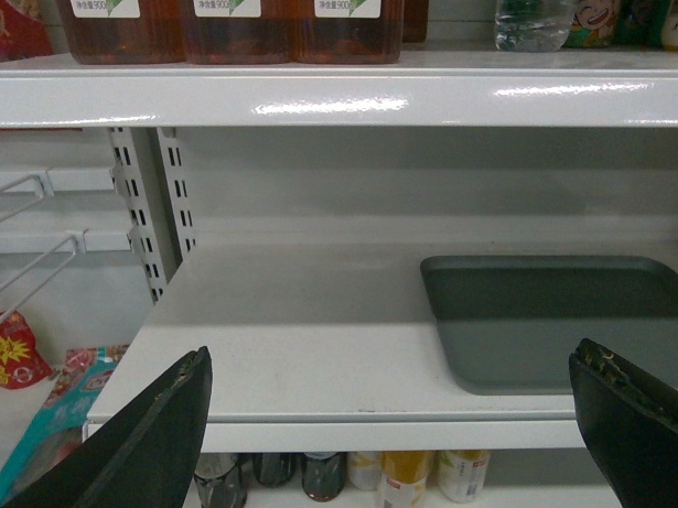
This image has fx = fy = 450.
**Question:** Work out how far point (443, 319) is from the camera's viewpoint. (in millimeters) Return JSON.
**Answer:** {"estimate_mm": 519}

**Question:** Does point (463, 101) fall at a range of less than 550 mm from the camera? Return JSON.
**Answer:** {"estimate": true}

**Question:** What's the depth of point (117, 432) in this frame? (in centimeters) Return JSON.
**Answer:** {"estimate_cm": 7.3}

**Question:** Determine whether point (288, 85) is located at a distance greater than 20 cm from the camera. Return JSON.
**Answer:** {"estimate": true}

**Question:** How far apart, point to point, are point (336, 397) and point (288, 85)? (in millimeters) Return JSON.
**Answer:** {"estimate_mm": 284}

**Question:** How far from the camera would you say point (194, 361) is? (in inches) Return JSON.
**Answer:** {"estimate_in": 3.7}

